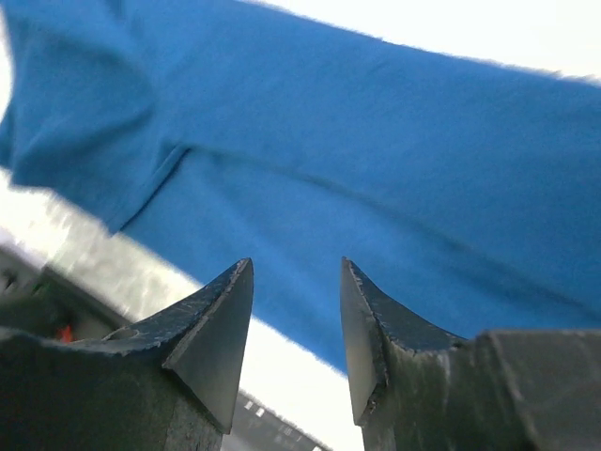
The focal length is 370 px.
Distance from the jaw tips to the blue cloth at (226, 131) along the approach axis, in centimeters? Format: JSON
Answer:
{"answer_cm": 11.8}
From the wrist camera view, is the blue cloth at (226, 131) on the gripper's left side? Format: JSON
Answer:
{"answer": true}
